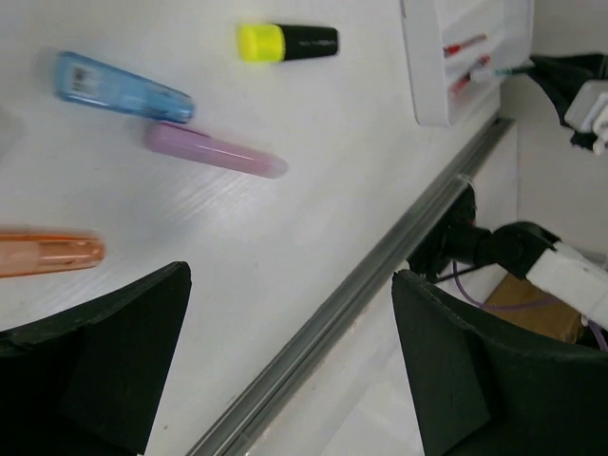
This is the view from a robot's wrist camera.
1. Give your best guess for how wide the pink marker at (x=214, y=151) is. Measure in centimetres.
Around 2.0 cm across.
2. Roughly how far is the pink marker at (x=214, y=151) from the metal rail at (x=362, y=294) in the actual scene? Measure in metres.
0.301 m
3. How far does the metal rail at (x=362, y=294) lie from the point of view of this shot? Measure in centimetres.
49.6 cm or so.
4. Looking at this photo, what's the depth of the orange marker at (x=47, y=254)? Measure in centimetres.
That's 21.8 cm.
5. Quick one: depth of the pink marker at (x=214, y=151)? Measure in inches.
It's 10.7 in away.
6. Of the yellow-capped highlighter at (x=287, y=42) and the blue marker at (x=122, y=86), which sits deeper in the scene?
The yellow-capped highlighter is farther.
